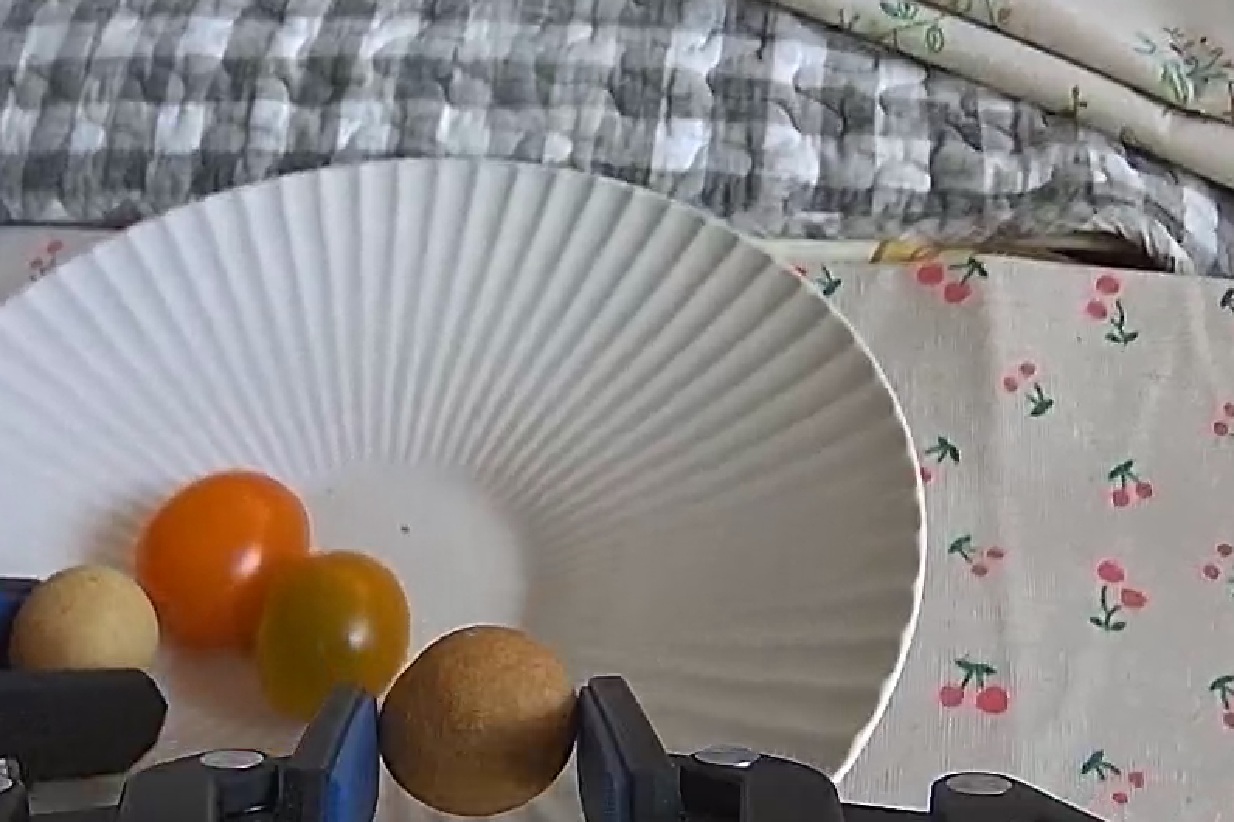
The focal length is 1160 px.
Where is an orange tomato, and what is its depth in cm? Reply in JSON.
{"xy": [227, 537], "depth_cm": 22.1}
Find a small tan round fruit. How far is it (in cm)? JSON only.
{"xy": [86, 618], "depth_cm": 18.4}
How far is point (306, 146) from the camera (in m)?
0.333
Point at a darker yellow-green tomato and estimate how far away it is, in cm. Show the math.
Position in the image: (334, 624)
Edge pixels: (253, 655), (408, 603)
Size in the image = √((408 − 253)² + (655 − 603)²) = 163 px
Actual size ≈ 3.1 cm
Depth = focal length × actual size / size in the image = 1160 × 3.1 / 163 = 22.1 cm
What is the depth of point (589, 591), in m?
0.226
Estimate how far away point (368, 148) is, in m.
0.328
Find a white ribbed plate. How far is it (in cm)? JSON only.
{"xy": [637, 349], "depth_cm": 25.2}
